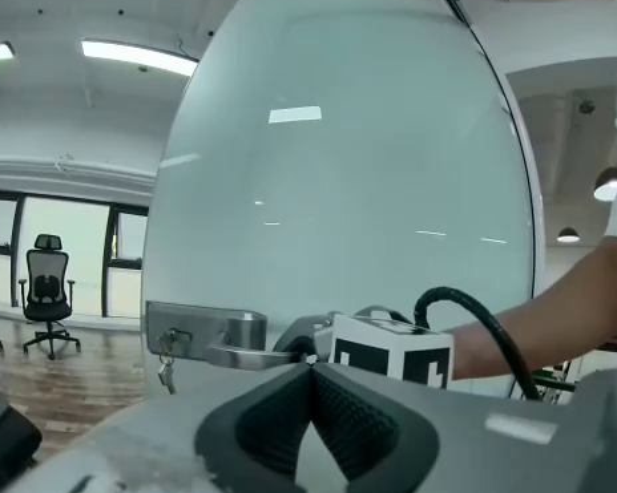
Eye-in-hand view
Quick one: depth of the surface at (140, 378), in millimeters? Estimated at 1125mm.
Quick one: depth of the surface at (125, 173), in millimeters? Estimated at 1806mm.
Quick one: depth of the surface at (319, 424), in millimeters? Estimated at 84mm.
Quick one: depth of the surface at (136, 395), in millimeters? Estimated at 932mm.
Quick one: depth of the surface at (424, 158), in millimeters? Estimated at 433mm.
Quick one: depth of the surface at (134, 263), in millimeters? Estimated at 2116mm.
